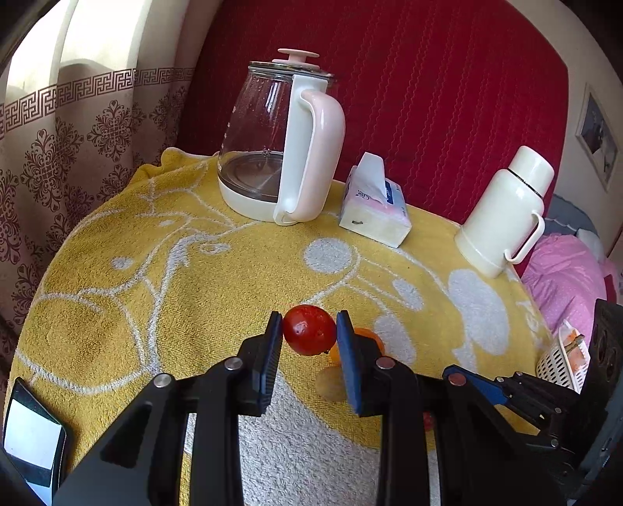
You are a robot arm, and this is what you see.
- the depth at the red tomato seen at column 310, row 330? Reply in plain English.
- The z-distance from the camera to the red tomato seen at column 310, row 330 is 0.118 m.
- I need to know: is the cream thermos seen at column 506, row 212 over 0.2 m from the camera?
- Yes.
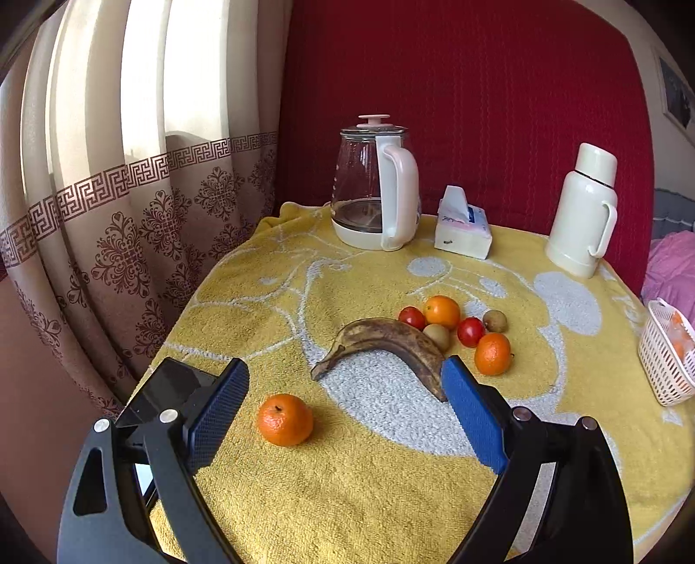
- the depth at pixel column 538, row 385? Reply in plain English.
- The z-distance from the camera to pixel column 538, row 385 is 0.197 m.
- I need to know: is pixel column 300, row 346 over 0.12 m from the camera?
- Yes.
